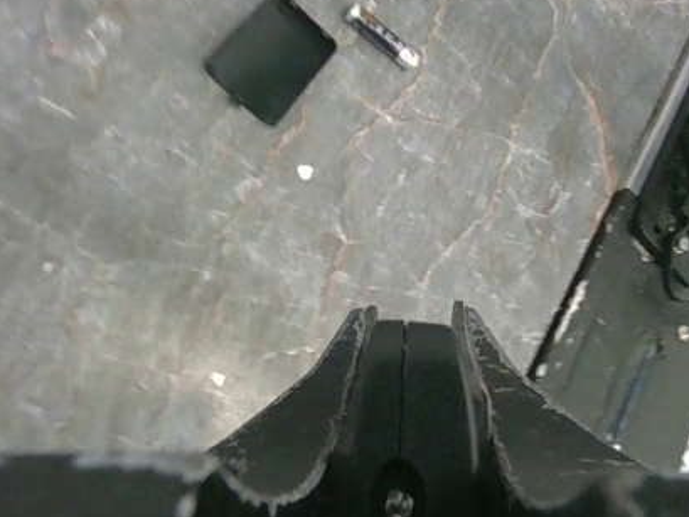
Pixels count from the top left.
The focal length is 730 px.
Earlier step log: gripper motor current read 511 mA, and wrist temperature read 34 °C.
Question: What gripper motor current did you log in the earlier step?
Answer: The gripper motor current I logged was 511 mA.

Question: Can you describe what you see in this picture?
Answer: My dark, scuffed gripper is above a grey marbled surface with a flat black piece, a small battery and a couple of small white bits on it, and part of a dark, worn object is at the right edge.

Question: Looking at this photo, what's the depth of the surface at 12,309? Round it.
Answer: 26 cm

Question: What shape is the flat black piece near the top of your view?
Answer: Roughly rectangular with rounded corners

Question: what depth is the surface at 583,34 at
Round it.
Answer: 45 cm

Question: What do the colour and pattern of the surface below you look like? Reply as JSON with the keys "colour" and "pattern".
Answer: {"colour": "grey", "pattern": "marbled with pale and reddish-brown veins"}

